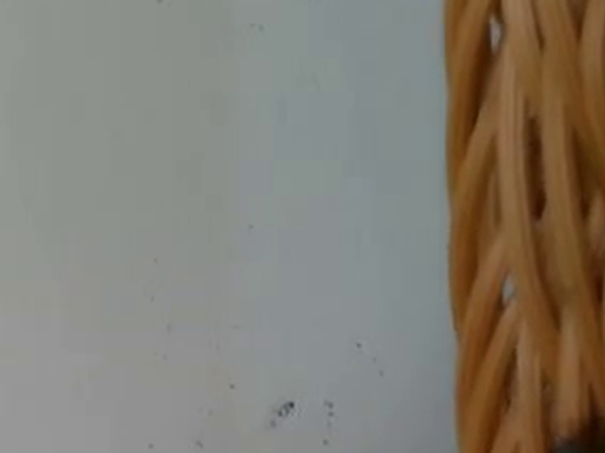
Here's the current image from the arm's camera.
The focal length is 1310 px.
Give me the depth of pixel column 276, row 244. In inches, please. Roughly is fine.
10 in
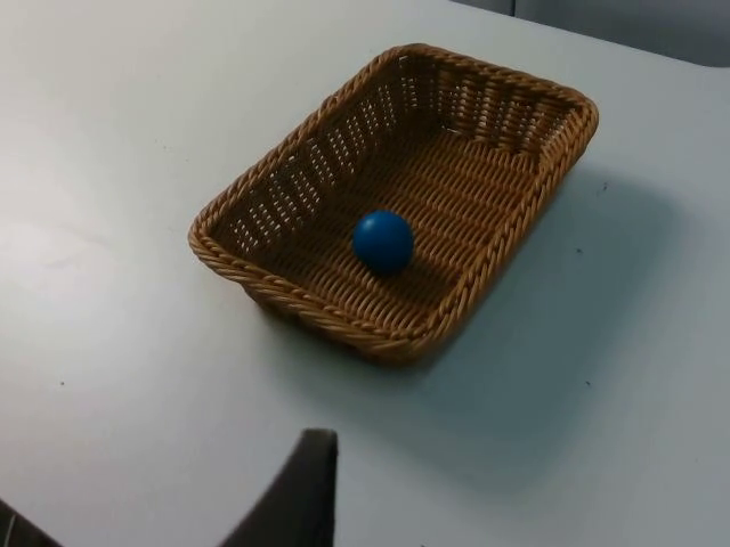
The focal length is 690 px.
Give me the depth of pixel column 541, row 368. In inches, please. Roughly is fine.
18 in
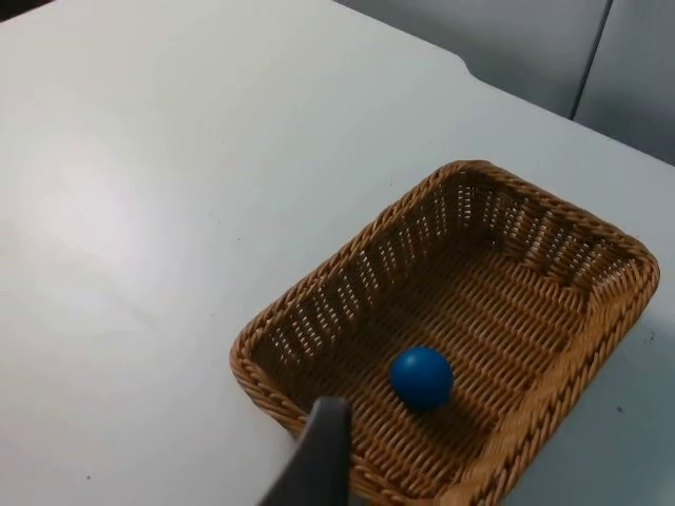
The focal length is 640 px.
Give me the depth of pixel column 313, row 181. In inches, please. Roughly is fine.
24 in
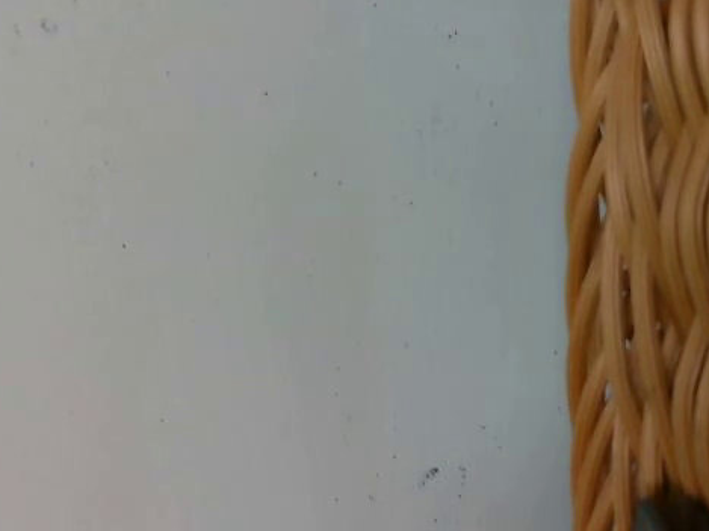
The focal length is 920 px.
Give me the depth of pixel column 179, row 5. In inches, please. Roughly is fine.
9 in
